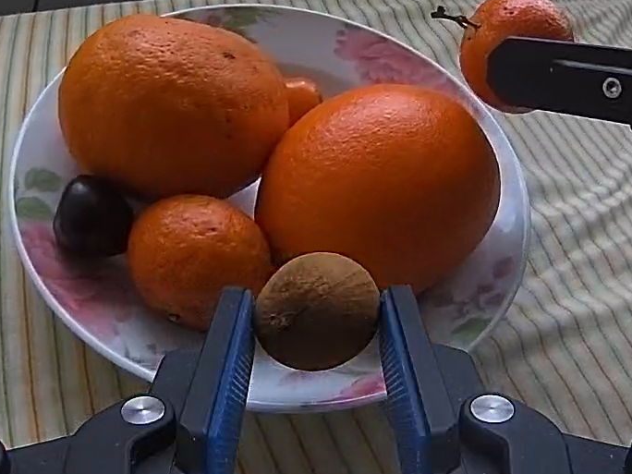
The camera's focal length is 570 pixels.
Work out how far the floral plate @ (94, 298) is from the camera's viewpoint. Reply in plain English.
Its depth is about 14.6 centimetres.

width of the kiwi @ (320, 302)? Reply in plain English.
Just about 2.5 centimetres.

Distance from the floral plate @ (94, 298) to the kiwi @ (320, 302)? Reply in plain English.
It comes to 7.3 centimetres.

